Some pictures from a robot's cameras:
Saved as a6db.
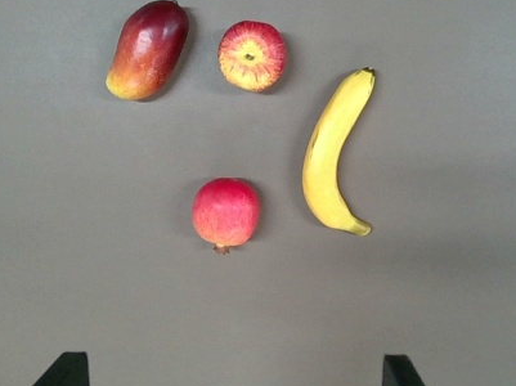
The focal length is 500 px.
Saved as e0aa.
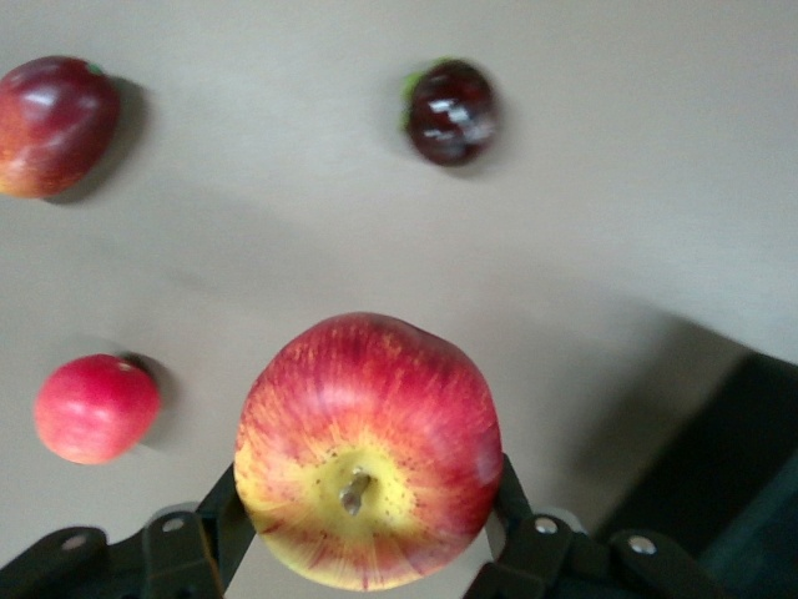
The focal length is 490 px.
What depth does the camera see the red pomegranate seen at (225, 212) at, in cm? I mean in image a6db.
Roughly 54.4 centimetres from the viewpoint.
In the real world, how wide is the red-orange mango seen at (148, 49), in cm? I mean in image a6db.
roughly 6.5 centimetres
